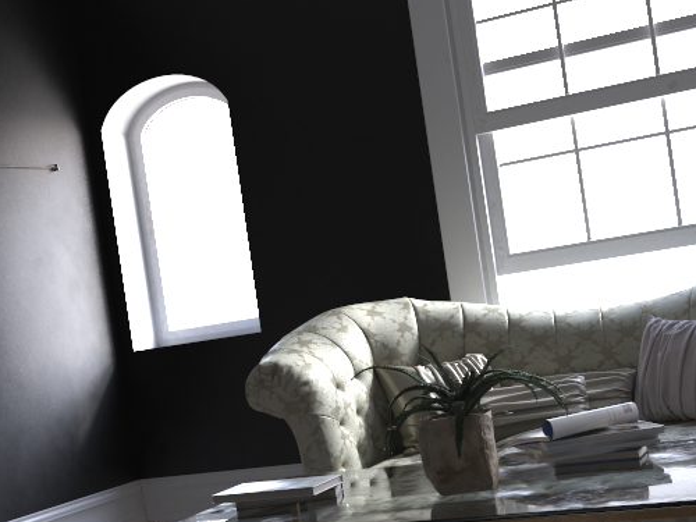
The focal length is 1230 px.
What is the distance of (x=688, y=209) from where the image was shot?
6.10 m

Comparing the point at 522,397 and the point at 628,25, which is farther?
the point at 628,25

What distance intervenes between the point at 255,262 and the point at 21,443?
1.65 m

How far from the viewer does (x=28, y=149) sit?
21.8 feet

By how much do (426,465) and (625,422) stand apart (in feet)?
2.01

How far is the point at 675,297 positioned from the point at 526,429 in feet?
3.22

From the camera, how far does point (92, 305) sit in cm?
698

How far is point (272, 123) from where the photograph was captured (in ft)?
22.5

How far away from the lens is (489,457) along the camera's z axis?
10.1 ft

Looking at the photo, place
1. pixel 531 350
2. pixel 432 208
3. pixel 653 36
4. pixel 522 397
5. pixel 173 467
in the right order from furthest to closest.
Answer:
pixel 173 467
pixel 432 208
pixel 653 36
pixel 531 350
pixel 522 397

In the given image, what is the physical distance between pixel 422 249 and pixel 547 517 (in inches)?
156

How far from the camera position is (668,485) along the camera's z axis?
280cm

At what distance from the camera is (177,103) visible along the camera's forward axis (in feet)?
24.4

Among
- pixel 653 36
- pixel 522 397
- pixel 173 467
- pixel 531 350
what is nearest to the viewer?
pixel 522 397

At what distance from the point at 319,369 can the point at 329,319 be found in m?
0.49

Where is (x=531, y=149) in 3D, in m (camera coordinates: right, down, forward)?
(0.91, -0.55, 6.35)

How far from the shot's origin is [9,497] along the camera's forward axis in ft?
19.5

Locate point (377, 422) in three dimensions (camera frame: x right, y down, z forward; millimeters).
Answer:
(133, 715, 5456)

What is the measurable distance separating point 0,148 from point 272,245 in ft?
5.09

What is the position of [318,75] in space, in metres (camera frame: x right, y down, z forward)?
(-0.17, -0.99, 6.77)

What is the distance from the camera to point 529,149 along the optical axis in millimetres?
6358

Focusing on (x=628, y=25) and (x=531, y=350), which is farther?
(x=628, y=25)

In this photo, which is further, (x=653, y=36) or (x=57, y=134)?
(x=57, y=134)
